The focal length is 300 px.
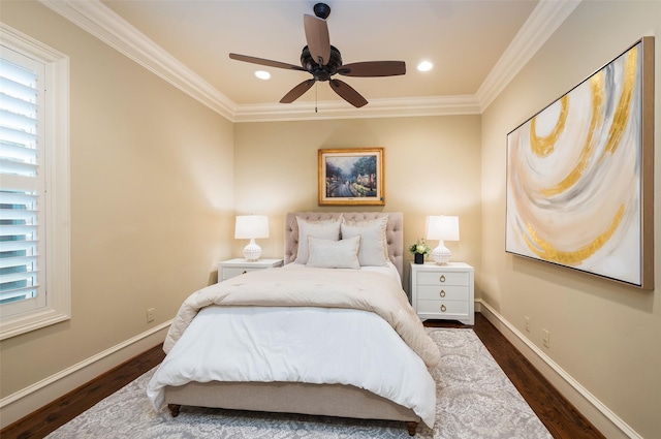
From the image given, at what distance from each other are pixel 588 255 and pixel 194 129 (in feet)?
12.2

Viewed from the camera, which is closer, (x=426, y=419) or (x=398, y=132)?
(x=426, y=419)

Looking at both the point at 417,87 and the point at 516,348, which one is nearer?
the point at 516,348

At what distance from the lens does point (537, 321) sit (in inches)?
95.2

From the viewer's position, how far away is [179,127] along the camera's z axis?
10.6 feet

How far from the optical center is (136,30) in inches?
98.2

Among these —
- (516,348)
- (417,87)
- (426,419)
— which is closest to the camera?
(426,419)

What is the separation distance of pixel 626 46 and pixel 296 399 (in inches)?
101

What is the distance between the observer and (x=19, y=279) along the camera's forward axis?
5.95 feet

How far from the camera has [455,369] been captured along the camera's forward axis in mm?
2371

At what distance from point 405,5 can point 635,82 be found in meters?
1.48

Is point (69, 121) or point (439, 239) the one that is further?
point (439, 239)

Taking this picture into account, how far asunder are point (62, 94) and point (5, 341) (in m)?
1.59

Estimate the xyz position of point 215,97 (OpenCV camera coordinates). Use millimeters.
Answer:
(-1427, -1510, 3734)

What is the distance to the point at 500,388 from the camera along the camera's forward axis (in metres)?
2.09

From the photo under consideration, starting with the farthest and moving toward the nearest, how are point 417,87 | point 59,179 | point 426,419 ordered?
point 417,87 → point 59,179 → point 426,419

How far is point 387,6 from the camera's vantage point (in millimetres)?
2197

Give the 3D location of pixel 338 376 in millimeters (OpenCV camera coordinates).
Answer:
(42, 857, 1646)

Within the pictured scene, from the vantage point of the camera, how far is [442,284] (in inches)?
136

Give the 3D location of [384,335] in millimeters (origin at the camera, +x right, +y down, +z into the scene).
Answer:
(304, 648, 1689)

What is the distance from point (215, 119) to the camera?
3.90 m

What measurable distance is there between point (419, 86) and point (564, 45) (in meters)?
1.56

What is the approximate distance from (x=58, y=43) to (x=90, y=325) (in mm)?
1992
